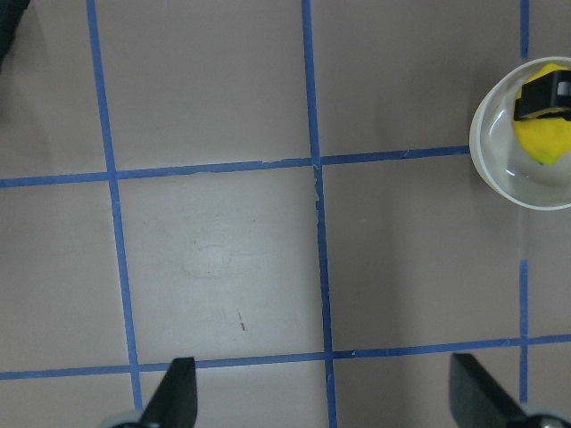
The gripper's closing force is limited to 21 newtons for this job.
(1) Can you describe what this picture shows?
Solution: A pale surface marked with a grid of blue lines has a whitish bowl at the right holding something yellow and something black, with dark gripper parts at the bottom edge.
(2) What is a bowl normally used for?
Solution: Holding food or other items
(3) Determine whether the bowl near column 500, row 174 is positioned at a distance of less than 9 inches from the camera.
Solution: Nope
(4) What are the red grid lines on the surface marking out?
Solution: The grid lines are blue, not red; they mark out rectangles.
(5) Between the bowl near column 500, row 174 and pixel column 285, row 100, what's the distance (inches)?
Solution: That's roughly 10.3 inches.
(6) Not the pixel distance, the real one: how far is pixel column 86, row 171 from pixel column 162, row 45 (inches)?
Solution: Around 6.6 inches, point to point.
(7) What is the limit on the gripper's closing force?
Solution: 21 newtons
